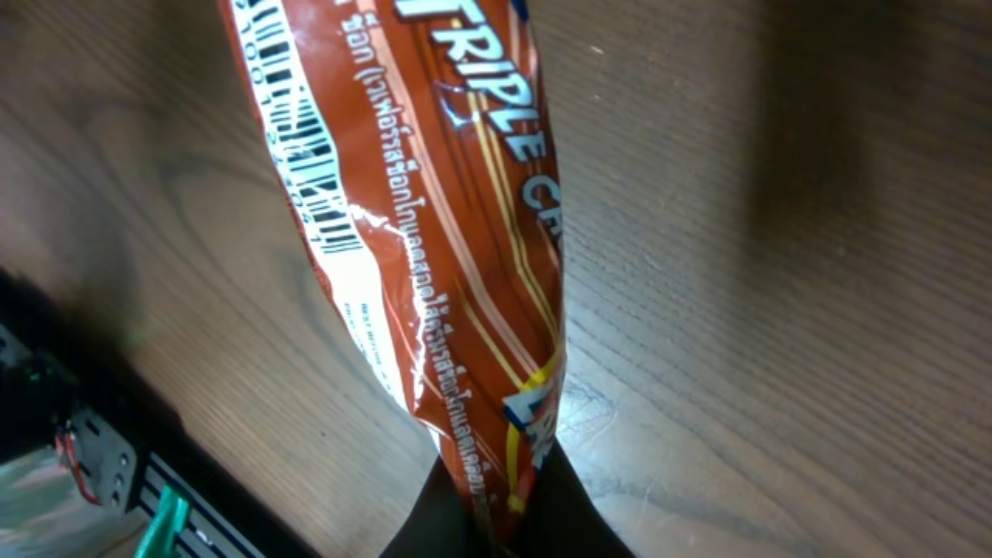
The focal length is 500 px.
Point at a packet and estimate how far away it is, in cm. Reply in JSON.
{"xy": [397, 93], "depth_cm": 4.8}
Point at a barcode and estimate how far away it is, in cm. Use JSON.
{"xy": [298, 134], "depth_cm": 5.0}
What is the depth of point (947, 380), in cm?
17.3
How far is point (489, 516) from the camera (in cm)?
6.0
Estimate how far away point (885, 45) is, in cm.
16.4
